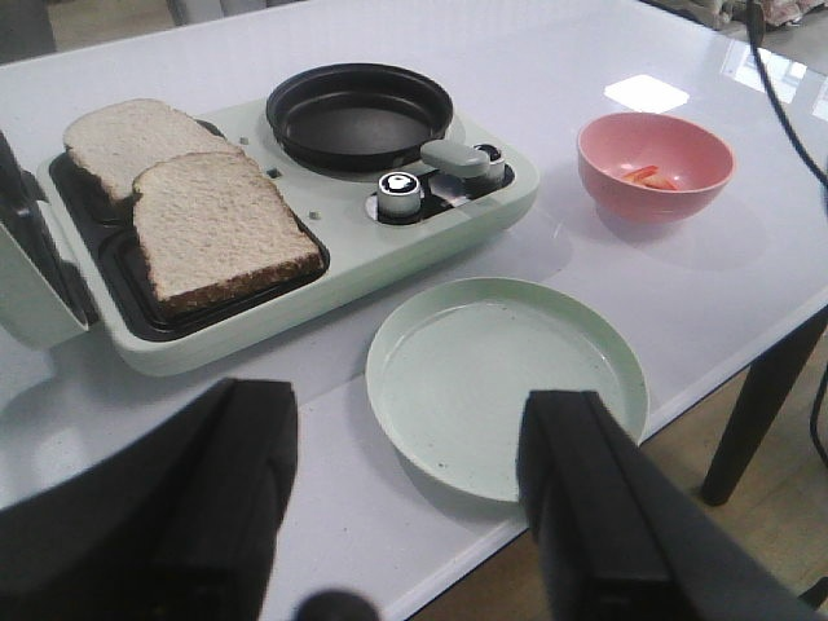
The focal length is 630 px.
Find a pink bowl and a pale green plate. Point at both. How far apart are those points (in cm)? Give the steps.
Pink bowl: at (622, 142), depth ~ 61.9 cm
Pale green plate: at (458, 356), depth ~ 45.5 cm
Offset in the image plane ~ 25.4 cm
Depth offset = 61.9 - 45.5 = 16.4 cm
Total distance = sqrt(offset in the image plane**2 + depth offset**2) = sqrt(25.4**2 + 16.4**2) = 30.2 cm
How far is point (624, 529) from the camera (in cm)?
7.8
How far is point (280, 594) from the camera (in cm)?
34.1
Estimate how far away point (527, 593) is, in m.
1.112
